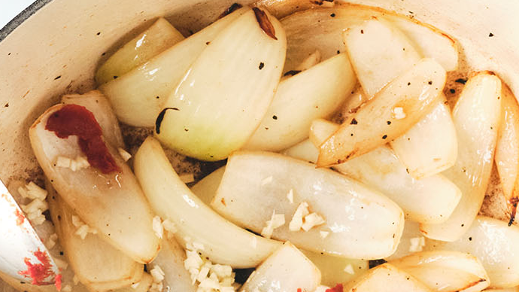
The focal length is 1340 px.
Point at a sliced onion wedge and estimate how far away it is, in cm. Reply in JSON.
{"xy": [308, 199], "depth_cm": 47.0}
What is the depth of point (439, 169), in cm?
46.3
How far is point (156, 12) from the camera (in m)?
0.470
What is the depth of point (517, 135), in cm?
48.0
